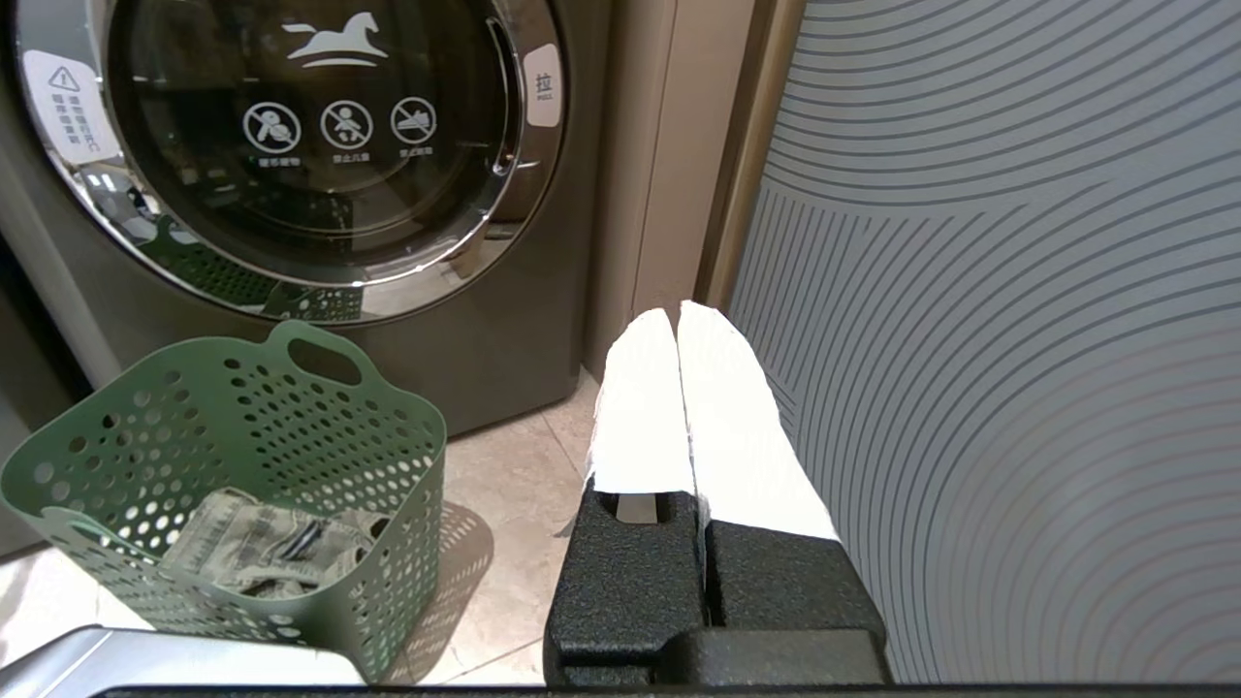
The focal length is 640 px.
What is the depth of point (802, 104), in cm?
51.2
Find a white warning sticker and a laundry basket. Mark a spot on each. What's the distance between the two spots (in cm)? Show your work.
White warning sticker: pixel (66, 98), depth: about 58.2 cm
Laundry basket: pixel (213, 418), depth: about 83.0 cm
Gap across the image: about 32.3 cm
Depth gap = 83.0 - 58.2 = 24.8 cm
Distance = sqrt(gap across the image^2 + depth gap^2) = sqrt(32.3^2 + 24.8^2) = 40.7 cm
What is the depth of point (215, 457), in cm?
85.5
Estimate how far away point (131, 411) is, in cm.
73.7
